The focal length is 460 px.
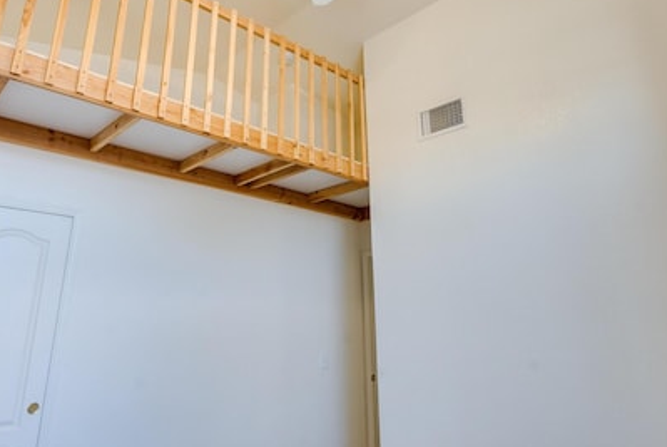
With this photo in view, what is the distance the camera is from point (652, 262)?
2.27 meters

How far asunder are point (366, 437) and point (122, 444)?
2.22m

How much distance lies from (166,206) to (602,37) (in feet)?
10.0

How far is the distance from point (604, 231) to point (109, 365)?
2.99 m

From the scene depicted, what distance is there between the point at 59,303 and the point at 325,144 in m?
2.04

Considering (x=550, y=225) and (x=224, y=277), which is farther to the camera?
(x=224, y=277)

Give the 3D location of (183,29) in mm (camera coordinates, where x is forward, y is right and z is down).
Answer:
(3882, -1327, -1718)

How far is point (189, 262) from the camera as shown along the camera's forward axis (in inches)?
137

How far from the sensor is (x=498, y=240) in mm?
2830

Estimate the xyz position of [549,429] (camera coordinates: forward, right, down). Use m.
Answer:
(2.53, 1.12, 1.05)

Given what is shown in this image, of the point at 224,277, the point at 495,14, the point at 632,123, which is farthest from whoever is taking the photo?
the point at 224,277

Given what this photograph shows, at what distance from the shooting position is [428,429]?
3042mm

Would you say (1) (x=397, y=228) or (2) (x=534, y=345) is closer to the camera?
(2) (x=534, y=345)

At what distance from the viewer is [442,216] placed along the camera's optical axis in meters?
3.15

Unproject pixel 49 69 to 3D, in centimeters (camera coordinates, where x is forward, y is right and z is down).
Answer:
(218, -140, -76)

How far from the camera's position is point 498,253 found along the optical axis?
2.82m

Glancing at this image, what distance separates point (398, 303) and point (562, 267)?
3.73 ft

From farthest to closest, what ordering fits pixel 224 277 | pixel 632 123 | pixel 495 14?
1. pixel 224 277
2. pixel 495 14
3. pixel 632 123

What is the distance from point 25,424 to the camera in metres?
2.68

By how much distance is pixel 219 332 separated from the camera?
3.57 meters

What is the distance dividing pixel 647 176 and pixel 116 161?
3.20m

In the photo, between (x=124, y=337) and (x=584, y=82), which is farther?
(x=124, y=337)

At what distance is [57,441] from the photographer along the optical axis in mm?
2773
